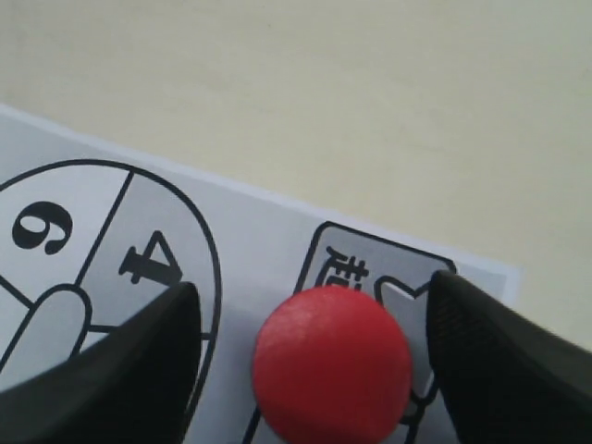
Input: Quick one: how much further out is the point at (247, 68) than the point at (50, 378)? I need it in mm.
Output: 120
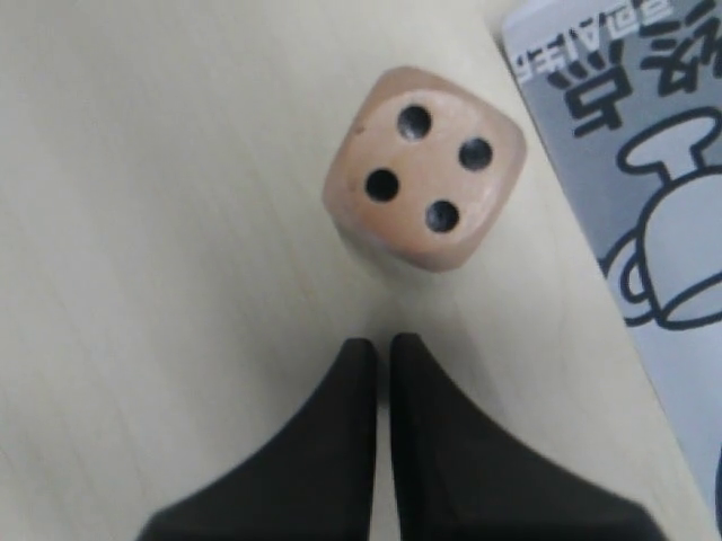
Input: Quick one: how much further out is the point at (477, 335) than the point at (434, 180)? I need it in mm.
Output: 31
